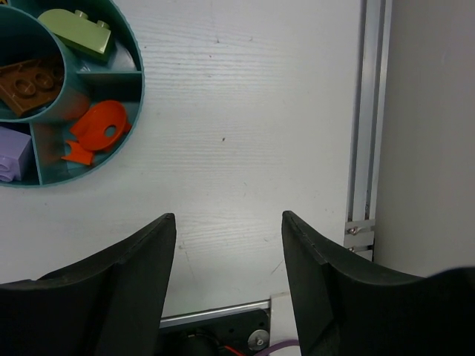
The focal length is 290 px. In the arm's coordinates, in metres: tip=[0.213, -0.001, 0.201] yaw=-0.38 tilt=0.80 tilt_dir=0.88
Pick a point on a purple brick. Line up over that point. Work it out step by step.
Purple brick: pixel (15, 144)
Spot straight below the gripper: (184, 178)
Gap right in the image ≈ -0.116 m
Gap up in the image ≈ 0.039 m
Image right, in the arm's axes = (cos(yaw), sin(yaw)) = (cos(-0.38), sin(-0.38)) = (0.929, -0.371)
Image up, in the arm's axes = (-sin(yaw), cos(yaw)) = (0.371, 0.929)
Move = gap right * image right + gap up * image up = -0.116 * (0.929, -0.371) + 0.039 * (0.371, 0.929) = (-0.093, 0.079) m
Target = tip + move = (0.213, -0.001) + (-0.093, 0.079) = (0.120, 0.078) m
Distance to move = sqrt((-0.093)^2 + 0.079^2) = 0.122 m
Already lined up (within 0.02 m)? 0.122 >= 0.02, so no
